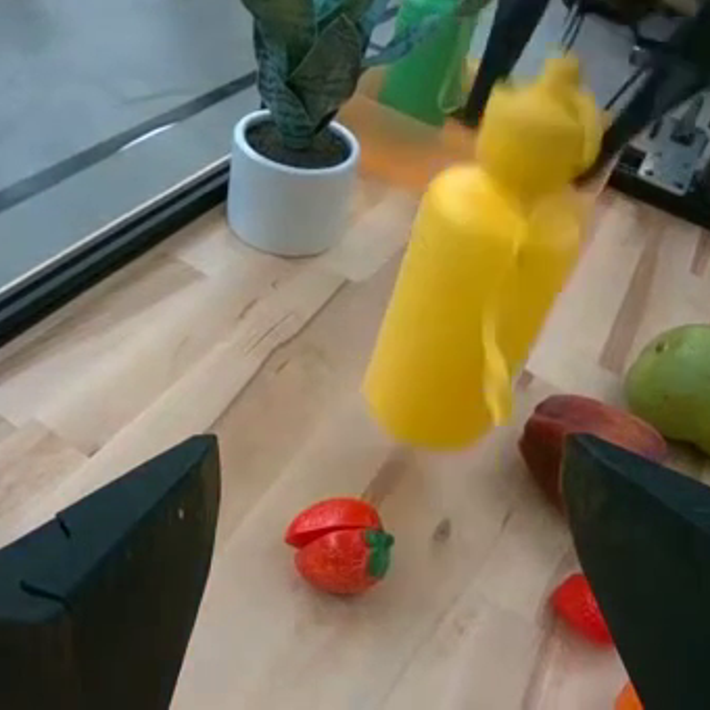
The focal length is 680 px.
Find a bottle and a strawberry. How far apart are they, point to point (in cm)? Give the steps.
Bottle: at (498, 230), depth ≈ 27.3 cm
Strawberry: at (571, 598), depth ≈ 33.9 cm
Difference across the image ≈ 18.2 cm
Depth difference = 33.9 − 27.3 = 6.6 cm
Distance = √(difference across the image² + depth difference²) = √(18.2² + 6.6²) = 19.4 cm
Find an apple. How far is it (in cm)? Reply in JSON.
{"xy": [571, 414], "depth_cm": 38.4}
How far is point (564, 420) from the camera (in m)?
0.381
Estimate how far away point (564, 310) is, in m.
0.537
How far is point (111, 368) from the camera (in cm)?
41.0
